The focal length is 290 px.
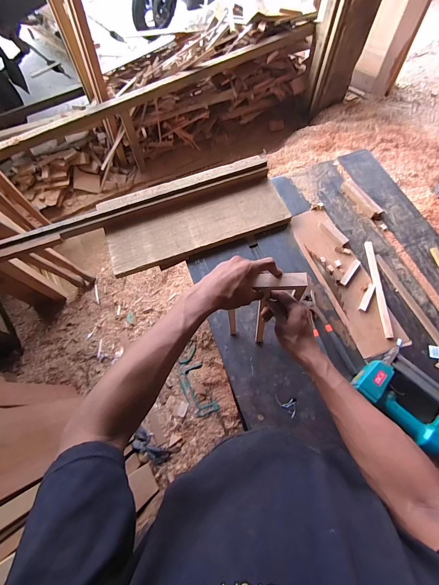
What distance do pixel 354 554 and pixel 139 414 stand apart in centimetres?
24.4

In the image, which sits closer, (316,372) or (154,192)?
(316,372)

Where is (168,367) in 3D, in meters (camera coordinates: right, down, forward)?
(-0.066, 0.098, 0.381)

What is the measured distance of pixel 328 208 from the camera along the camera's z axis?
91.4 centimetres

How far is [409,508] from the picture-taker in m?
0.34

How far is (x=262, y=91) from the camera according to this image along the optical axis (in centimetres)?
203.1

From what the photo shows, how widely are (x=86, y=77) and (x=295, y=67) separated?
1462 millimetres

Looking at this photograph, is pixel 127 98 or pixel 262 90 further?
pixel 262 90

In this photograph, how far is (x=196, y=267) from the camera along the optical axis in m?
0.84

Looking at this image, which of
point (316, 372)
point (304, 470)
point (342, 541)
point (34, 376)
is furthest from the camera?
point (34, 376)

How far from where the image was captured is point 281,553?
236 mm

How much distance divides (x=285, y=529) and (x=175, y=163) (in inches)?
84.90

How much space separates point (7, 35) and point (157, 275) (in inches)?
67.13

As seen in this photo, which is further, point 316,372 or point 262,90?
point 262,90

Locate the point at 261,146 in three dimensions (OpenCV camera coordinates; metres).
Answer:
(0.319, -1.114, 2.240)

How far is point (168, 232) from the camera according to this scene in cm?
86.0

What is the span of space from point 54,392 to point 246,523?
116.5 cm

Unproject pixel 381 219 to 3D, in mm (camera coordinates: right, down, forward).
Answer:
(496, -223, 894)

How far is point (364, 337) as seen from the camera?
2.454 ft

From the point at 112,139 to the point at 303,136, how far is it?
1.26 meters

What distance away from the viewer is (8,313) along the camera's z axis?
168.6 centimetres

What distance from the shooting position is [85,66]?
1.47m

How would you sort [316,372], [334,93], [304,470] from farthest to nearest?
[334,93] > [316,372] > [304,470]
